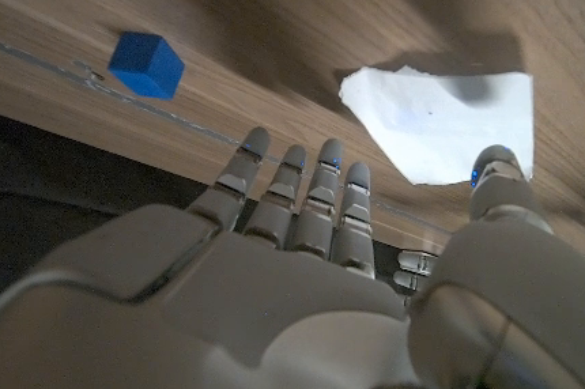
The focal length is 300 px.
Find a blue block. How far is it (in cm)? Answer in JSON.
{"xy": [147, 67], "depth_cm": 17.0}
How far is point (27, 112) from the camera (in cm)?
36.5
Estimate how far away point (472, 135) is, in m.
0.199
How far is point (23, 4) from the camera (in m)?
0.175
